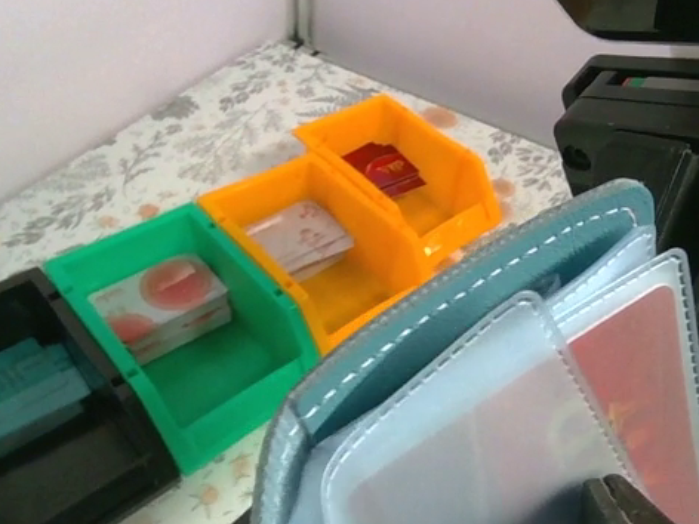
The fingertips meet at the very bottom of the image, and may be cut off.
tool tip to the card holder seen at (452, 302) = 0.04 meters
